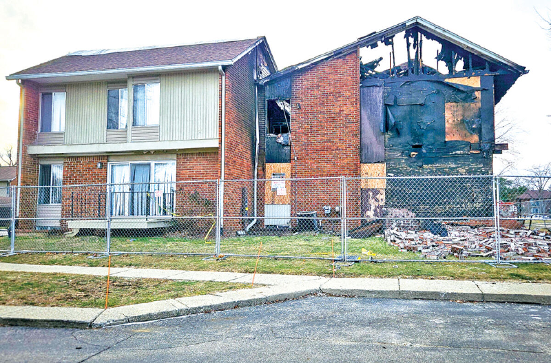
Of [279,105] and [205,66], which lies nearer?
[205,66]

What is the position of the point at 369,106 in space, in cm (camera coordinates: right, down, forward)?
(378, -303, 1692)

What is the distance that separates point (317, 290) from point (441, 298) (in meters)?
1.92

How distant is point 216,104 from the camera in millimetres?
15578

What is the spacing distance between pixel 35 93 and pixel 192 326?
16053 mm

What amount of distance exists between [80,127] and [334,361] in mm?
16160

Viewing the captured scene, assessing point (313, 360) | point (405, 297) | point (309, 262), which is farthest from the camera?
point (309, 262)

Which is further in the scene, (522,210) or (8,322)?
(522,210)

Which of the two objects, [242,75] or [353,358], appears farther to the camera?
[242,75]

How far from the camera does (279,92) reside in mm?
17938

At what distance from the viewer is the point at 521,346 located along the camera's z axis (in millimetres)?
4301

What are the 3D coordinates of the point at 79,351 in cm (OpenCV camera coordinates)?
(-210, 182, 450)

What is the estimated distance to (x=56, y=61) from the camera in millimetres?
18969

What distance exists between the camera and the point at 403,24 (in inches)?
654

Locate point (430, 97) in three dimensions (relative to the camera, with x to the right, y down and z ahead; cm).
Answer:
(611, -332, 1662)

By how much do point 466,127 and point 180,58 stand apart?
11429 millimetres

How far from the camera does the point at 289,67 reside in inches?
688

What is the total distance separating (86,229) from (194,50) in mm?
8639

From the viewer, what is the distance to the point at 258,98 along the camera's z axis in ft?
61.0

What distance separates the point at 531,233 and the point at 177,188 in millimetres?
12156

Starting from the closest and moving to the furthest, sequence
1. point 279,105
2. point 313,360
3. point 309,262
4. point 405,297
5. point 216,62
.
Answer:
point 313,360 < point 405,297 < point 309,262 < point 216,62 < point 279,105

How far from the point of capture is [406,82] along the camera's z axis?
16859mm

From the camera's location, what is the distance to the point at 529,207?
15.7 metres
